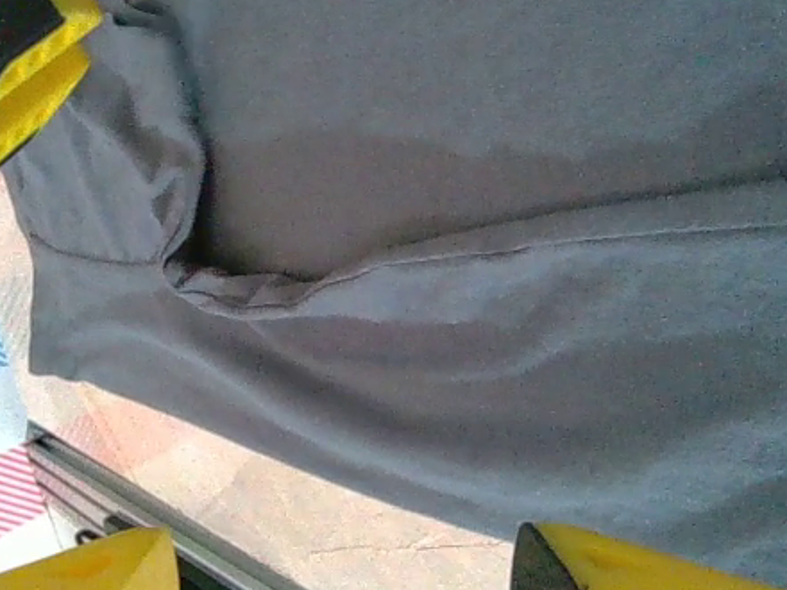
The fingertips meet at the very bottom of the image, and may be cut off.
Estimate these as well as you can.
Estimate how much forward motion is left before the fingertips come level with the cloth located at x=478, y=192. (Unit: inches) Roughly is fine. The cloth located at x=478, y=192: 5 inches.
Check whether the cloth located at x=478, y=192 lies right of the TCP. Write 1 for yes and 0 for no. 1
